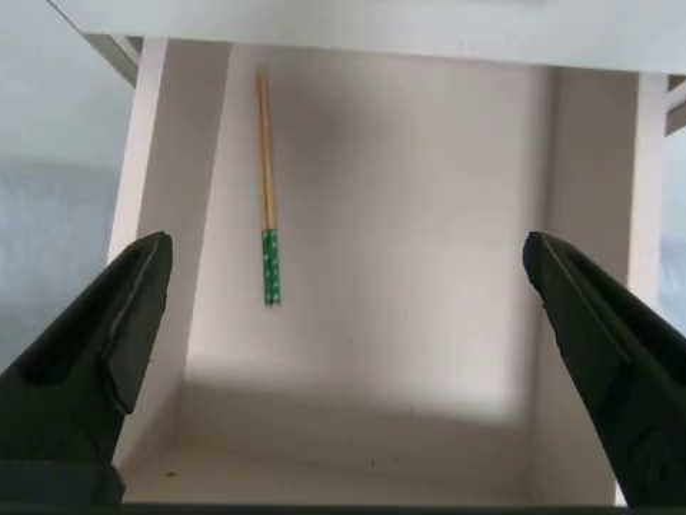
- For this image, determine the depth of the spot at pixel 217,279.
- 449 mm
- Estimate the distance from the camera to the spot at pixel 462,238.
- 444 mm
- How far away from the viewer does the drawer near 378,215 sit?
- 449 mm
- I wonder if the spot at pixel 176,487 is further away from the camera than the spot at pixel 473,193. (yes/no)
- No
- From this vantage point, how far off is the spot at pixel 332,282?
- 448 mm
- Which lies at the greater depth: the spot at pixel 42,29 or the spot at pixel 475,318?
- The spot at pixel 475,318
